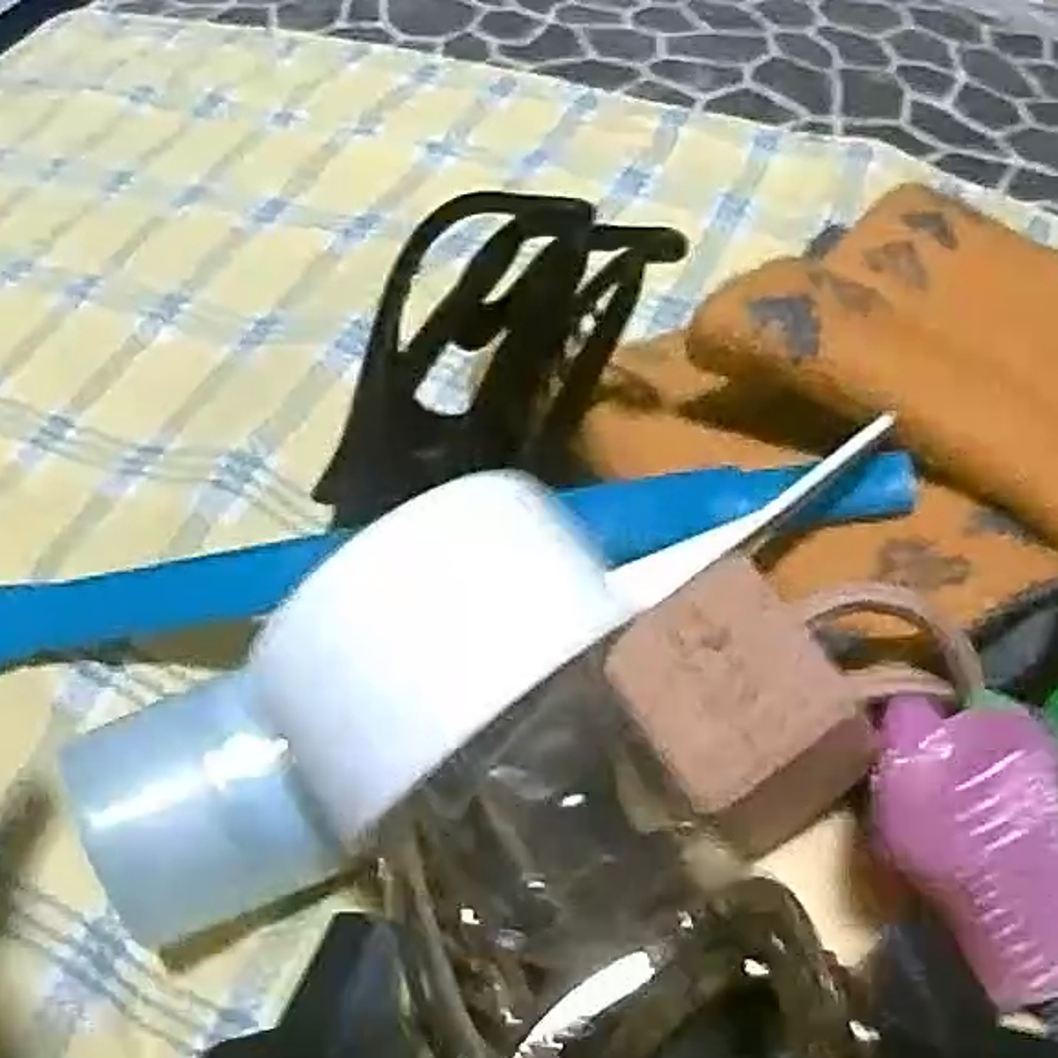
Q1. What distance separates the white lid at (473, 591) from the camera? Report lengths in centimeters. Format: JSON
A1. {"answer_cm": 11.6}

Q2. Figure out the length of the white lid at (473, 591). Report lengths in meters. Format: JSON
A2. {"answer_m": 0.041}

